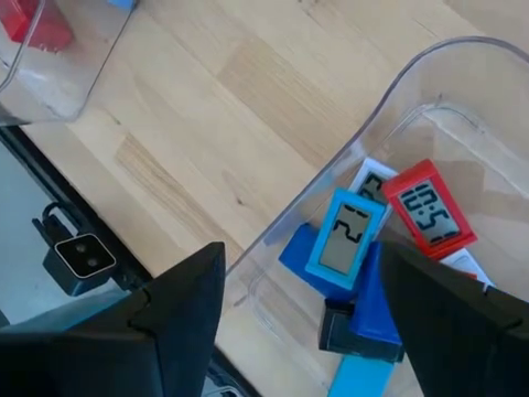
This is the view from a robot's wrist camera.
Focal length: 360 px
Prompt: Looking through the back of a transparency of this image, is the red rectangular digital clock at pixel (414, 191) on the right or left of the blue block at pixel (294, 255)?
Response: left

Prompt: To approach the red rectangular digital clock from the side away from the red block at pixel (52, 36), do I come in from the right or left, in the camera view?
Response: right

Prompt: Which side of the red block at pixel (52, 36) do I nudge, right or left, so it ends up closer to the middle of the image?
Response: left

